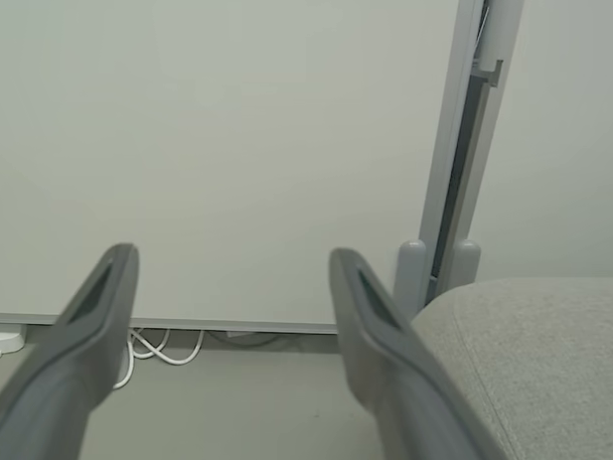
> nearer the camera? point (97, 327) or the seat at (579, 397)
point (97, 327)
> I need to know which is nearer the camera, point (165, 200) or point (278, 3).
point (278, 3)
> What depth does the camera see point (13, 455) at?
0.058 m
> depth of point (483, 102)
0.678 m
> When you look at this photo, can you tell me which of the two, point (395, 358) or point (69, 74), is positioned farther away from the camera that took it?
point (69, 74)
> Checking: how far is point (97, 327) from the seat at (579, 397)?
0.334 m
